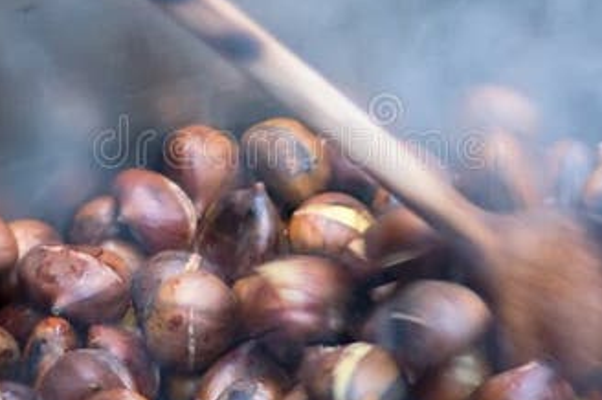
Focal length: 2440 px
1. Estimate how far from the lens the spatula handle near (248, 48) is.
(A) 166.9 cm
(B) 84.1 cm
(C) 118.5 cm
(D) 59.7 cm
(D) 59.7 cm
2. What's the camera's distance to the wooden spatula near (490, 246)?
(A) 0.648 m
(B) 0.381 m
(A) 0.648 m
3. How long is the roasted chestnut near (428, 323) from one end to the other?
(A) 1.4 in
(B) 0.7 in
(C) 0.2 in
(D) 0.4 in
(A) 1.4 in
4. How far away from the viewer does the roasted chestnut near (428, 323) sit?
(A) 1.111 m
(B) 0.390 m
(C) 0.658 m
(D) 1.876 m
(C) 0.658 m
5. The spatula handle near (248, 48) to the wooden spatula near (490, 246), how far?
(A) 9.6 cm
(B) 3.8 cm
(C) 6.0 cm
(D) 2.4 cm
(A) 9.6 cm
